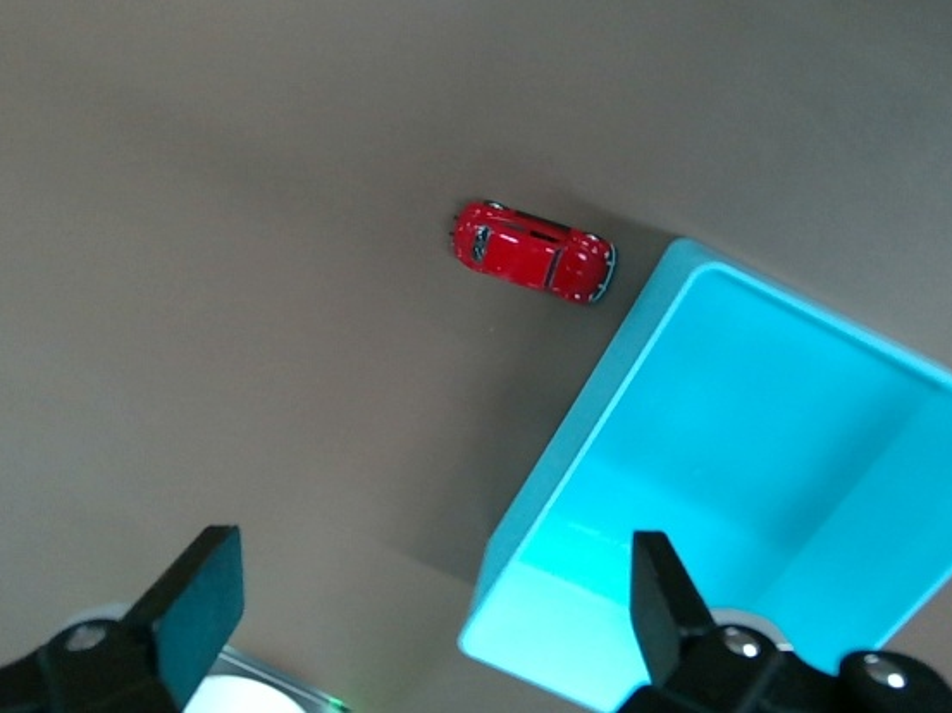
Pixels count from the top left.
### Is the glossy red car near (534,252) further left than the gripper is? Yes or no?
No

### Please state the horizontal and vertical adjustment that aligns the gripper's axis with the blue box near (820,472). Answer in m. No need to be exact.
Move 0.24m to the right and 0.09m down.

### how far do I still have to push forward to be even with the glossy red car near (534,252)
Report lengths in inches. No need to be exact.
Close to 9in.

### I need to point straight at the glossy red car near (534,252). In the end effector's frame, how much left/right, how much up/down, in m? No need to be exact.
Move 0.04m to the right and 0.06m up.

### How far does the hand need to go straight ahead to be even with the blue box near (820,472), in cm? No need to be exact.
It's 28cm.

